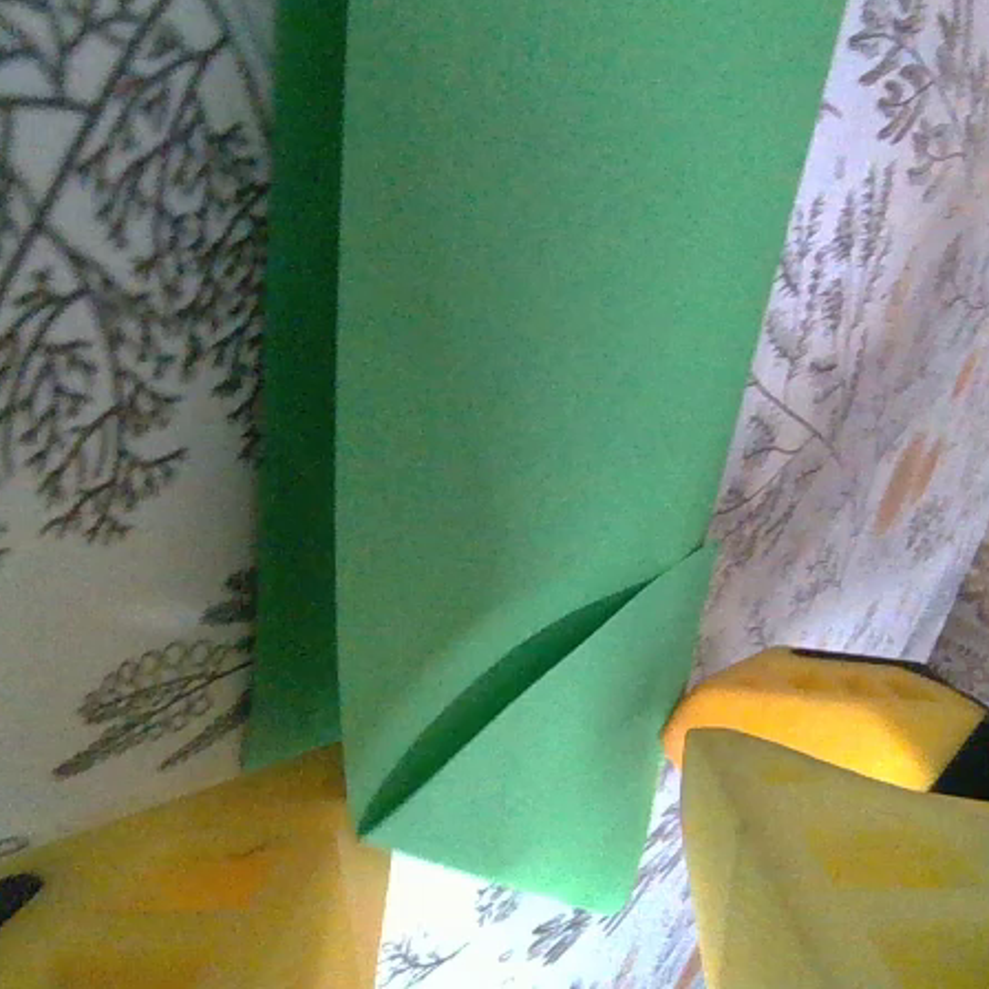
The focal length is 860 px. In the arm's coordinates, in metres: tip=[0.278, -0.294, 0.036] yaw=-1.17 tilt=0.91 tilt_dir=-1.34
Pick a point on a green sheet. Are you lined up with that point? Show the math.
Green sheet: at (581, 111)
Spot straight below the gripper: (425, 701)
Gap right in the image ≈ 0.030 m
Gap up in the image ≈ 0.061 m
Image right, in the arm's axes = (cos(yaw), sin(yaw)) = (cos(-1.17), sin(-1.17)) = (0.390, -0.921)
Image up, in the arm's axes = (-sin(yaw), cos(yaw)) = (0.921, 0.390)
Move = gap right * image right + gap up * image up = 0.030 * (0.390, -0.921) + 0.061 * (0.921, 0.390) = (0.068, -0.004) m
Target = tip + move = (0.278, -0.294) + (0.068, -0.004) = (0.346, -0.298) m
Distance to move = sqrt(0.068^2 + (-0.004)^2) = 0.068 m
Lined up (within 0.02 m)? 0.068 >= 0.02, so no
